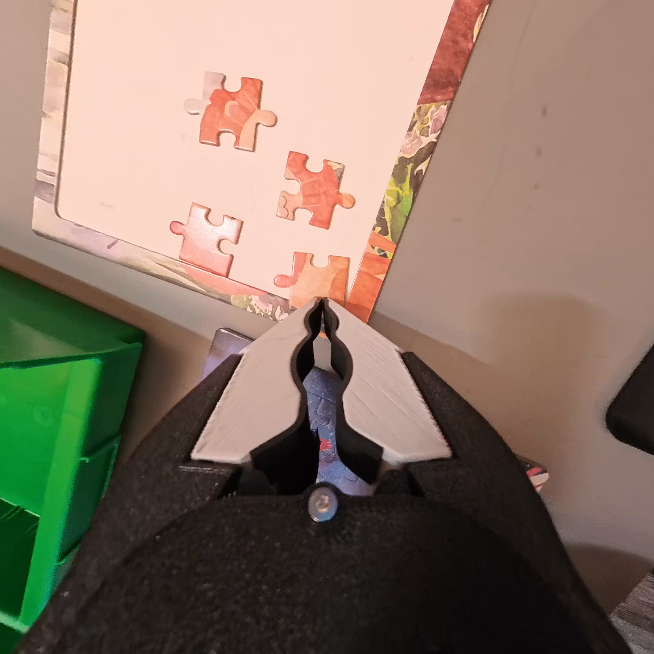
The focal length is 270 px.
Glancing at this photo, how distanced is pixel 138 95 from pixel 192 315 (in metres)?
0.12

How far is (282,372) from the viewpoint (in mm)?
87

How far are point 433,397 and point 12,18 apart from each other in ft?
0.94

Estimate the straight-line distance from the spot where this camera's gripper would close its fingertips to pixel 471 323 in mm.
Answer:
82

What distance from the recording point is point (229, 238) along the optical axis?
0.526 feet

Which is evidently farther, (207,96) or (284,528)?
(207,96)

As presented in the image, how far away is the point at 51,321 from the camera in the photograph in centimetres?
14.0

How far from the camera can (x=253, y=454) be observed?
2.52 inches

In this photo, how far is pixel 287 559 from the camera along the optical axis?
0.146 feet

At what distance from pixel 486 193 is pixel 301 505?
6.29 inches

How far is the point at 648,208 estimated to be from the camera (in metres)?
0.13

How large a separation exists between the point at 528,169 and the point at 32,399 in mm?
343

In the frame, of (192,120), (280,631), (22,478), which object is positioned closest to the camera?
(280,631)

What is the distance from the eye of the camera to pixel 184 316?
0.17 metres

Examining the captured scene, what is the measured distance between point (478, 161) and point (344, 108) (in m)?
0.07

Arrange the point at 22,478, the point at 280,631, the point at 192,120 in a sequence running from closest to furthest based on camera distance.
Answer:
1. the point at 280,631
2. the point at 192,120
3. the point at 22,478

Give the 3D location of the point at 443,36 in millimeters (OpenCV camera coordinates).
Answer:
(55, -136, 129)

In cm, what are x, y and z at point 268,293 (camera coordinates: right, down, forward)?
(-3.5, -2.0, 16.3)

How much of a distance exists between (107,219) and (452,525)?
0.22 m

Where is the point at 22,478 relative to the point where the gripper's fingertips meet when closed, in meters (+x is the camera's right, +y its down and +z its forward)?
(-0.236, 0.132, 0.060)

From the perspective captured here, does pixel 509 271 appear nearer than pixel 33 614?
Yes

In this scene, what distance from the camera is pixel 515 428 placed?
0.16 metres

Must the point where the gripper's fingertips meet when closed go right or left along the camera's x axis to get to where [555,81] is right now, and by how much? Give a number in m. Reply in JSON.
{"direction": "right", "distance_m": 0.106}

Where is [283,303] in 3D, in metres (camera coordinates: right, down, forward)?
(-0.026, -0.014, 0.164)

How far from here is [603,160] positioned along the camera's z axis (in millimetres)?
131

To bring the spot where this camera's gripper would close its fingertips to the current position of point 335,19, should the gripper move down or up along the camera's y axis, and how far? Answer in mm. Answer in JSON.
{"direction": "up", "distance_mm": 134}

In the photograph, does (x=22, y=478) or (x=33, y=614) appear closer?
(x=33, y=614)
